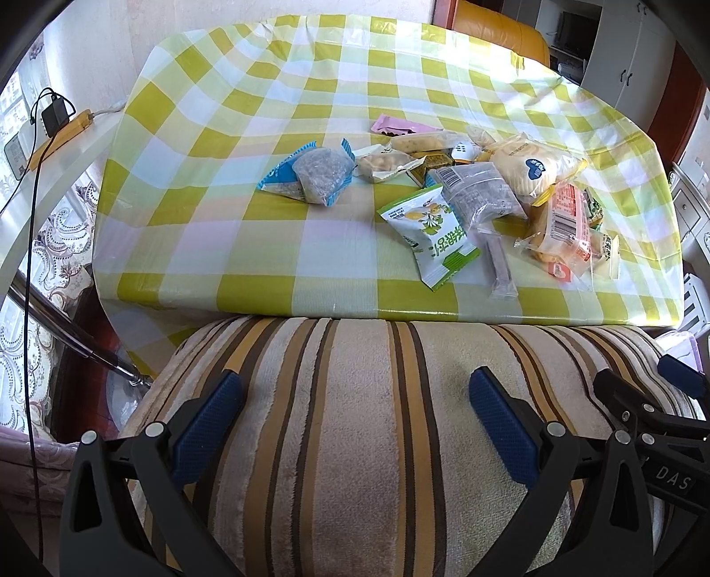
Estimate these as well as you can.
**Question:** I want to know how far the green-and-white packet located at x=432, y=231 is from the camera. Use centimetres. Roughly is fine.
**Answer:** about 18 centimeters

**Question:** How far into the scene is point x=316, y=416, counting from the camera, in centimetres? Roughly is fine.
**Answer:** about 10 centimeters

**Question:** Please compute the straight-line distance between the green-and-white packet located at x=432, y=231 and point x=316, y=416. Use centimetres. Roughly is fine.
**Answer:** about 14 centimeters

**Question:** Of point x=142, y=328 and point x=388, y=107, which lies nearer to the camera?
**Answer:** point x=142, y=328

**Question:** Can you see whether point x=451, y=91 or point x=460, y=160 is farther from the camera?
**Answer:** point x=451, y=91

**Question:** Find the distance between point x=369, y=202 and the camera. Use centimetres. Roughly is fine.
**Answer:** about 23 centimeters

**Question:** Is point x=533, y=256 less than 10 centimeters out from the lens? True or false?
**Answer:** false

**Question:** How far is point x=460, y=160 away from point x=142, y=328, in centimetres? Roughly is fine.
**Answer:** about 37 centimeters

